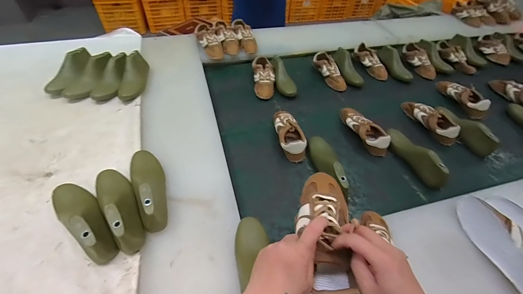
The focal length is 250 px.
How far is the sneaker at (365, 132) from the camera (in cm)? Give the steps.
Opposite edges: (341, 109), (386, 154)
Actual span across the view ~ 21.3 cm
Span in pixels = sqrt((386 - 341)**2 + (154 - 109)**2) = 64 px
Distance = focal length * actual span / span in pixels = 250 * 21.3 / 64 = 83.2 cm
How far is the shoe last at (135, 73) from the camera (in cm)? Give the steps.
Opposite edges: (138, 50), (125, 102)
Actual span across the view ~ 19.0 cm
Span in pixels = sqrt((138 - 125)**2 + (102 - 50)**2) = 54 px
Distance = focal length * actual span / span in pixels = 250 * 19.0 / 54 = 88.0 cm
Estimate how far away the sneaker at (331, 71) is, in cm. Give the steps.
Opposite edges: (316, 52), (344, 91)
Actual span across the view ~ 20.1 cm
Span in pixels = sqrt((344 - 316)**2 + (91 - 52)**2) = 48 px
Distance = focal length * actual span / span in pixels = 250 * 20.1 / 48 = 104.7 cm
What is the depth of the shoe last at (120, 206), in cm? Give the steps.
Opposite edges: (106, 169), (136, 252)
Actual span across the view ~ 19.7 cm
Span in pixels = sqrt((136 - 106)**2 + (252 - 169)**2) = 88 px
Distance = focal length * actual span / span in pixels = 250 * 19.7 / 88 = 56.0 cm
